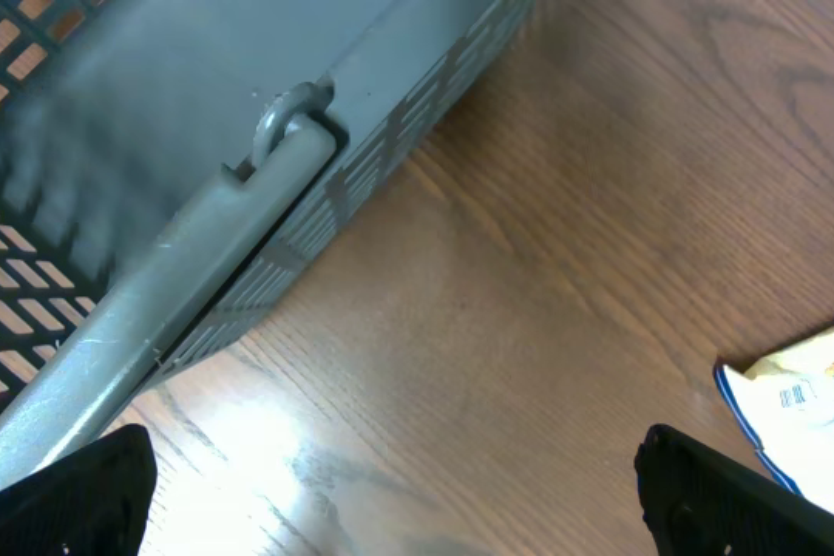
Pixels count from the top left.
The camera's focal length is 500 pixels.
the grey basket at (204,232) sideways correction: 5.1 cm left
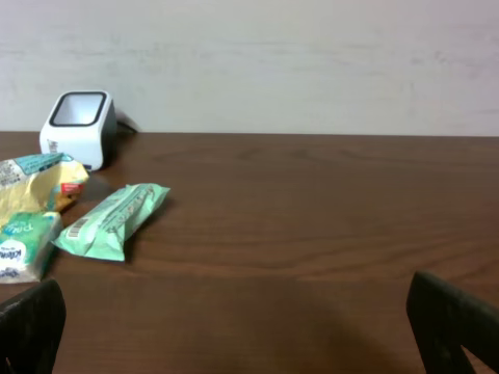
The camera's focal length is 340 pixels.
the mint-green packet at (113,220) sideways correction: 11.8 cm left
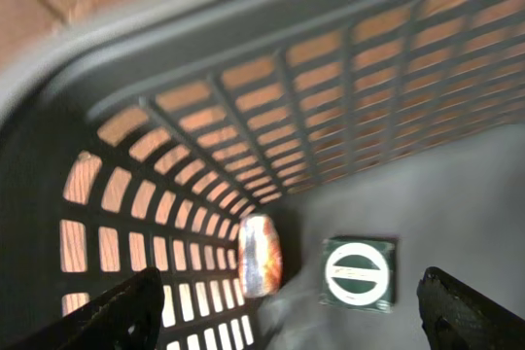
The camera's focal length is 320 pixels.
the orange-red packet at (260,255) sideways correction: 2.6 cm left
